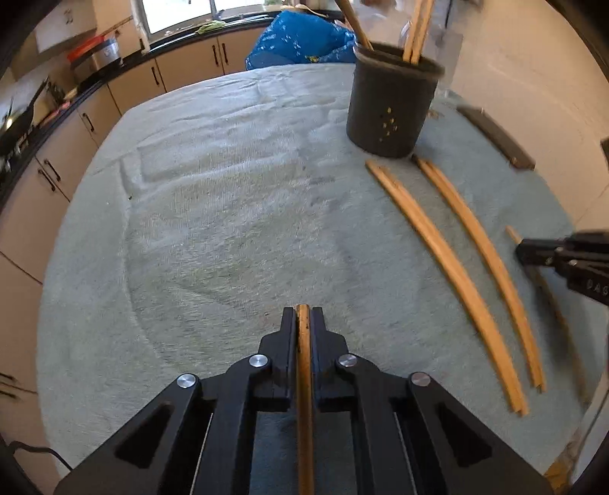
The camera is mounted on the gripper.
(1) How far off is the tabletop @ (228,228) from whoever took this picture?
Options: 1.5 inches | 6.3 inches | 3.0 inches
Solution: 6.3 inches
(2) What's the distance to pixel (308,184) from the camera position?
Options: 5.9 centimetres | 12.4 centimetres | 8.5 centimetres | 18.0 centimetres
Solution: 18.0 centimetres
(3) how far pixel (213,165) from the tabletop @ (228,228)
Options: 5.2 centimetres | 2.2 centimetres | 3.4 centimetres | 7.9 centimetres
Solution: 7.9 centimetres
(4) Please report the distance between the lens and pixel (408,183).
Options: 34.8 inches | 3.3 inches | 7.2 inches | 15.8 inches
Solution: 7.2 inches
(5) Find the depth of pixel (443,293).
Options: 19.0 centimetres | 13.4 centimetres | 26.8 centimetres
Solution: 13.4 centimetres
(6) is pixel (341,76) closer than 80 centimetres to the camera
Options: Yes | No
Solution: Yes
